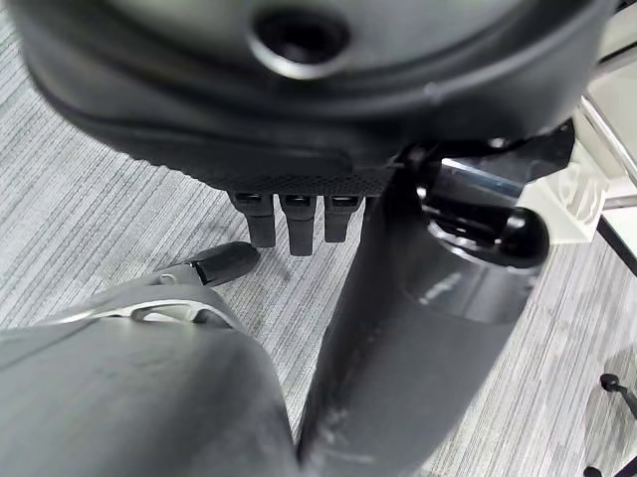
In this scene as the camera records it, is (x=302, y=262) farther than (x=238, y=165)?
Yes

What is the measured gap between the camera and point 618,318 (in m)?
1.063

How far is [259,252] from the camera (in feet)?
2.017

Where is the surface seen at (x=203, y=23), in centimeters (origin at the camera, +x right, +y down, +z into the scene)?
(-1.8, -3.1, 4.2)

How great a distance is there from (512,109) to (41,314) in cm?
67.2

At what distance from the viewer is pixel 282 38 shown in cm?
4.4

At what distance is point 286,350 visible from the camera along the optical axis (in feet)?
2.062

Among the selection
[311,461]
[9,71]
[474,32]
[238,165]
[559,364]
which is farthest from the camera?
[559,364]

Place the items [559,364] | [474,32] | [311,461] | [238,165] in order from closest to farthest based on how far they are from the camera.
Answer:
[474,32]
[238,165]
[311,461]
[559,364]

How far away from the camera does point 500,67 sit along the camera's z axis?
4.4cm

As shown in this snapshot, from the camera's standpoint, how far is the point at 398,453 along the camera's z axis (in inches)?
3.17

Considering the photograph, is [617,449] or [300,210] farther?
[617,449]

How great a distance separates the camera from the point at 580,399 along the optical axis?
38.12 inches

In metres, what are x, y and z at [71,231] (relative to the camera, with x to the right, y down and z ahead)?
(-0.435, -0.031, 0.501)

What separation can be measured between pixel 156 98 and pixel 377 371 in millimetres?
70

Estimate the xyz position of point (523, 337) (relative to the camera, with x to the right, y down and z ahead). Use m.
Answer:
(0.546, 0.253, 0.878)

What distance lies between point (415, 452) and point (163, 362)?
0.102 m

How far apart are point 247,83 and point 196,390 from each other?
10.9 centimetres

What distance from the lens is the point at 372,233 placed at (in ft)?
0.224

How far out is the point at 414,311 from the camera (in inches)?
2.44

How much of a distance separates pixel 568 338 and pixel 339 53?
121.3cm

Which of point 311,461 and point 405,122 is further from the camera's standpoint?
point 311,461

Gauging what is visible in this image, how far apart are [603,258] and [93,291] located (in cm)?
144.3
